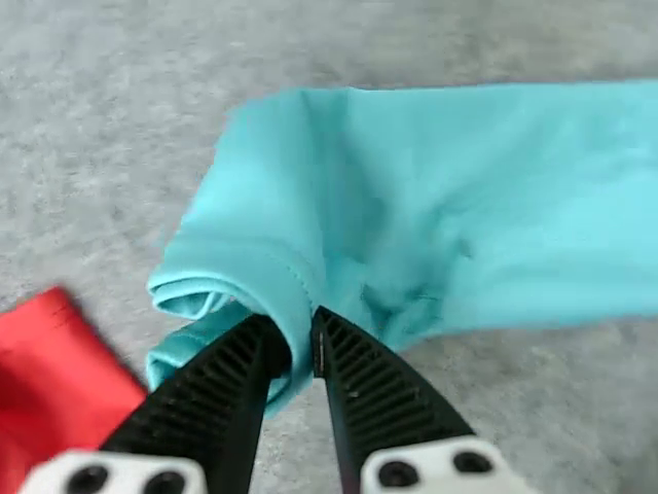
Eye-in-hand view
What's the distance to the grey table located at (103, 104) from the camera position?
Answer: 23.6 cm
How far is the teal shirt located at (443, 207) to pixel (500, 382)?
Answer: 10.6 cm
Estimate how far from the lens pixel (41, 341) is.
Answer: 24.0 cm
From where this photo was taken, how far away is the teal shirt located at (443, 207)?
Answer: 23.4 cm
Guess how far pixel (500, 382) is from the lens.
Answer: 26.0 cm
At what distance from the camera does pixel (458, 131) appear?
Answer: 22.7 cm
